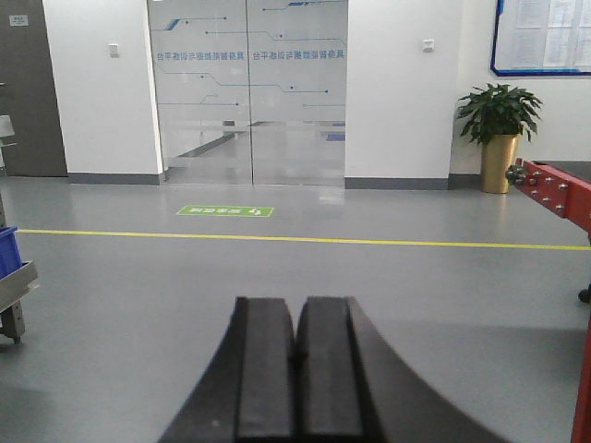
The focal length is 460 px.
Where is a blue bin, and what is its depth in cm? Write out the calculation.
Position in the image: (11, 262)
Opposite edges: (11, 227), (11, 272)
Size in pixels = 272 - 227 = 45 px
Actual size ≈ 15.7 cm
Depth = focal length × actual size / size in pixels = 460 × 15.7 / 45 = 160.5 cm
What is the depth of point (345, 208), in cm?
364.0
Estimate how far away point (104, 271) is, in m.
2.51
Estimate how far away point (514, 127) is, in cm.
392.6
